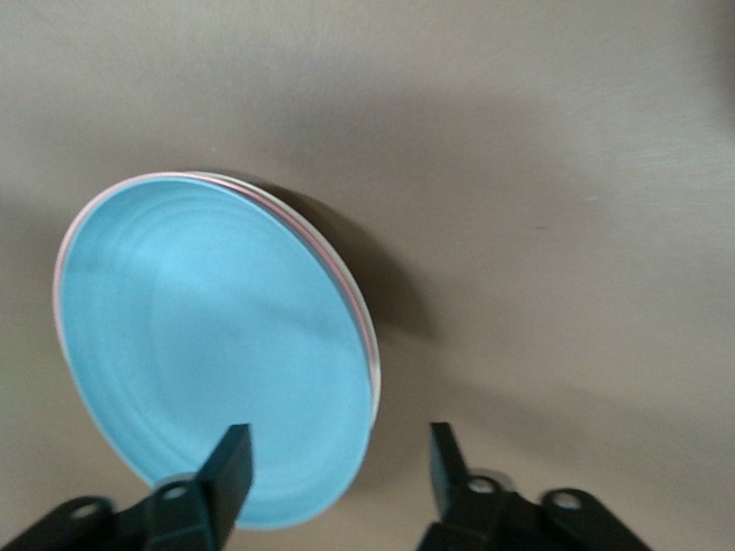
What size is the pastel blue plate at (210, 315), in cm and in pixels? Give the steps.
Actual span ≈ 19.6 cm
Edges: (141, 177), (304, 520)
Span in the image = sqrt((304 - 141)^2 + (520 - 177)^2) = 380 px
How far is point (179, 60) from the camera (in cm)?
23.3
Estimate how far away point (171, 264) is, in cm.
25.7
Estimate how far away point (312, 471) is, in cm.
24.6
